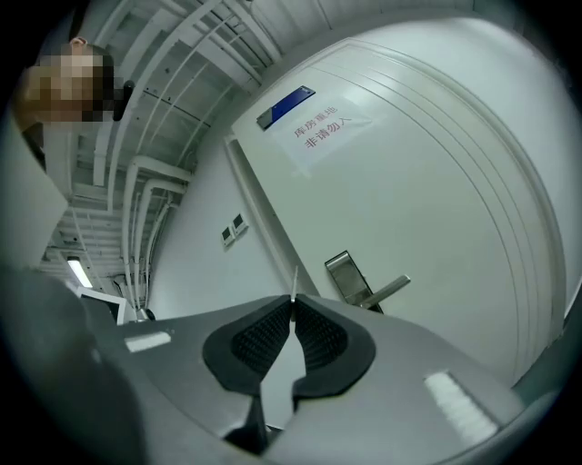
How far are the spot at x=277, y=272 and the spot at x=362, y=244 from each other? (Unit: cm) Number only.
32
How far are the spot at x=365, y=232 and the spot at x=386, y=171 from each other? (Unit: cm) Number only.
18
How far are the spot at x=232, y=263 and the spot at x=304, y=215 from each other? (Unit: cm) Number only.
45
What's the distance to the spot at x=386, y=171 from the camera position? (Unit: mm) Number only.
319
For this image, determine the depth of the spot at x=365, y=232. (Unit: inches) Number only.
13
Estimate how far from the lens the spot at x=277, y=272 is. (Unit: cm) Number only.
50
